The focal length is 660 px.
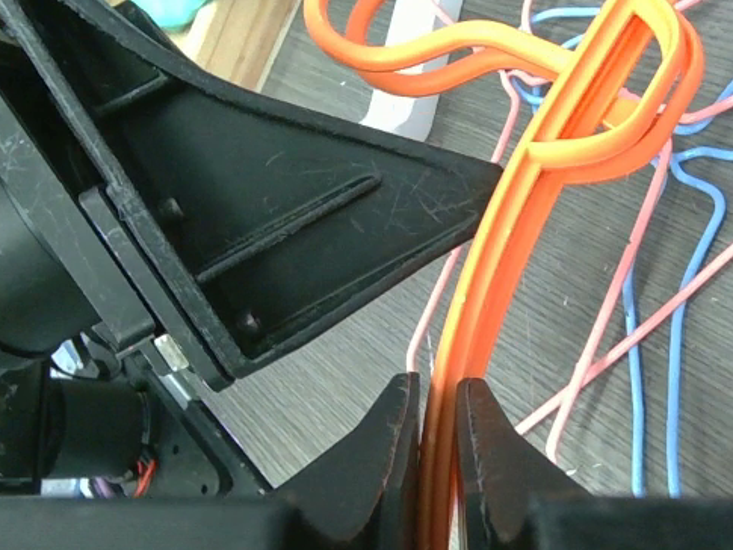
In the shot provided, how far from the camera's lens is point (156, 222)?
142 millimetres

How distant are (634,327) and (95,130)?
7.89 inches

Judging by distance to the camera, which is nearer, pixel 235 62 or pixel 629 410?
pixel 629 410

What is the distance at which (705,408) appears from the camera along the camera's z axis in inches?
8.86

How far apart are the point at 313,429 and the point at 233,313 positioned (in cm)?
21.9

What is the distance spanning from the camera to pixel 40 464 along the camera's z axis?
38.3 cm

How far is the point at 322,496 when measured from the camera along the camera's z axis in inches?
3.13

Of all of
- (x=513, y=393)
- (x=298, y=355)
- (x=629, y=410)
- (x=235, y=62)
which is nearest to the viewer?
(x=629, y=410)

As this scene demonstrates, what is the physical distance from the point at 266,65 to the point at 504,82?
0.623 feet

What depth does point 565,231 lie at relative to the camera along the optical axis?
0.917 feet

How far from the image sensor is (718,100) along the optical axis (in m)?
0.245

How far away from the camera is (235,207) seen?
15.3 cm

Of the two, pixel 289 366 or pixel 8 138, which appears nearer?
pixel 8 138

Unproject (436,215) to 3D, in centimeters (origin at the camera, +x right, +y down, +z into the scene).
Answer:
(1.7, -1.4, 15.9)

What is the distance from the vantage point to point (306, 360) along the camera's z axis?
1.220ft

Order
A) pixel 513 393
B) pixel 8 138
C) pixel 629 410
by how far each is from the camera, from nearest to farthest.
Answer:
pixel 8 138 < pixel 629 410 < pixel 513 393

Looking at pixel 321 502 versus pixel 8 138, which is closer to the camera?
pixel 321 502

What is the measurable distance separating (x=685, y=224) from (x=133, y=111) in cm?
20.0

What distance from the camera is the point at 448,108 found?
0.340 m

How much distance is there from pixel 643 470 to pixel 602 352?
0.049 m

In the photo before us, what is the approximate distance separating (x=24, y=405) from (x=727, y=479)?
347 mm

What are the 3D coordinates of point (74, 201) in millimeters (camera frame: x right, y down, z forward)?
(-62, -16, 150)

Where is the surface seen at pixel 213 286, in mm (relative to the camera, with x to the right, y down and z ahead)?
(-33, 3, 150)
